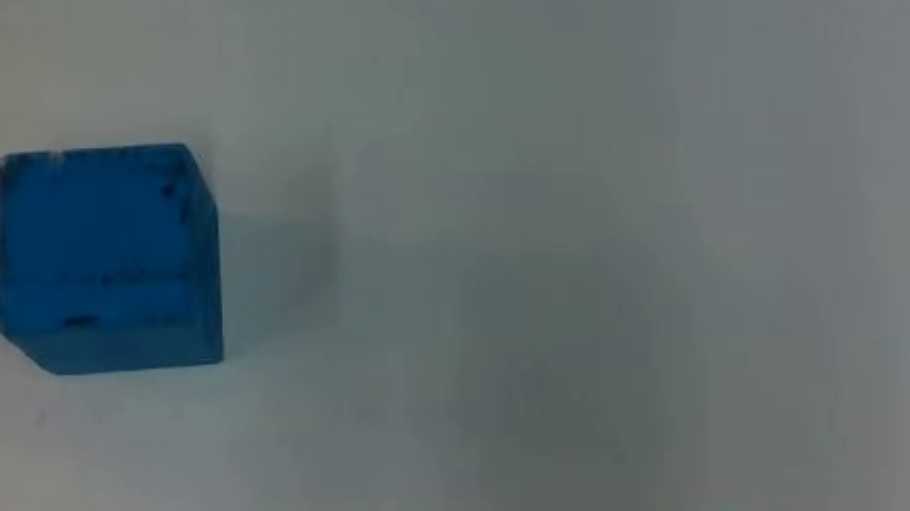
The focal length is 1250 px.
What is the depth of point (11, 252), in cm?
32.7
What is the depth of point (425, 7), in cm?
40.2
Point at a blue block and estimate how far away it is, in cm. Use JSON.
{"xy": [106, 229], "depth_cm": 32.8}
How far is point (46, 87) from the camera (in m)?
0.395
